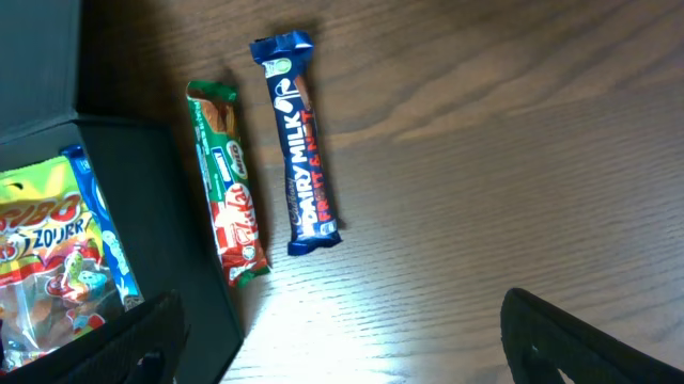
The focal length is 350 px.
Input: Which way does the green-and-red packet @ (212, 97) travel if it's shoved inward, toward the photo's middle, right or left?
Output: Right
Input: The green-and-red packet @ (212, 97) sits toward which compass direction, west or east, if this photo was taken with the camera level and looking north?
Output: West
